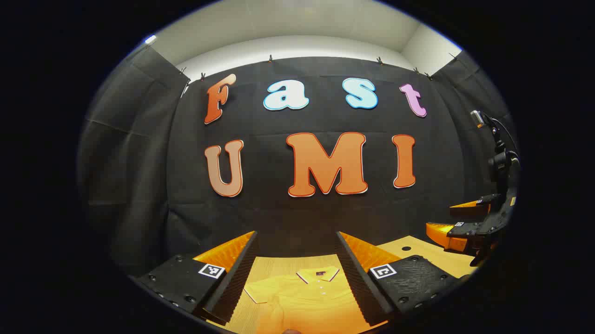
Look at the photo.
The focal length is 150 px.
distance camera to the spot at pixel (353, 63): 69.6 centimetres
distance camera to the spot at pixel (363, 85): 68.3 centimetres
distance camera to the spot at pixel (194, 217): 56.4 centimetres
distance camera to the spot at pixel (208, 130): 65.3 centimetres
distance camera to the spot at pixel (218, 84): 67.6 centimetres
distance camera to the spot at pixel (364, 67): 69.6 centimetres
